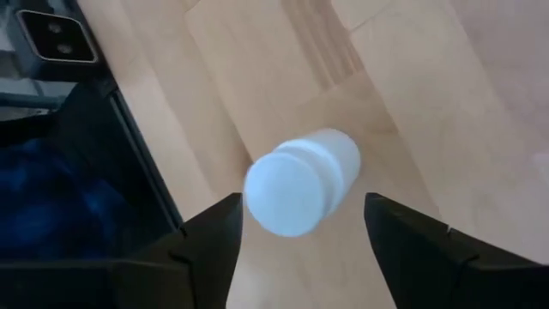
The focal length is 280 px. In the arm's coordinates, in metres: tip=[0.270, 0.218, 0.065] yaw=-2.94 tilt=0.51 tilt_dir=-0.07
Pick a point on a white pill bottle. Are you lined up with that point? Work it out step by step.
White pill bottle: pixel (300, 181)
Going straight down, the gripper lands at: (302, 203)
Offset right in the image: about 0.001 m
Offset up in the image: about 0.010 m
Image right, in the arm's axes = (cos(yaw), sin(yaw)) = (cos(-2.94), sin(-2.94)) = (-0.980, -0.200)
Image up, in the arm's axes = (-sin(yaw), cos(yaw)) = (0.200, -0.980)
Move = offset right * image right + offset up * image up = 0.001 * (-0.980, -0.200) + 0.010 * (0.200, -0.980) = (0.001, -0.010) m
New position = tip + move = (0.270, 0.218) + (0.001, -0.010) = (0.271, 0.208) m
Length of the move = sqrt(0.001^2 + (-0.010)^2) = 0.010 m
Lined up (within 0.02 m)? 0.010 < 0.02, so yes
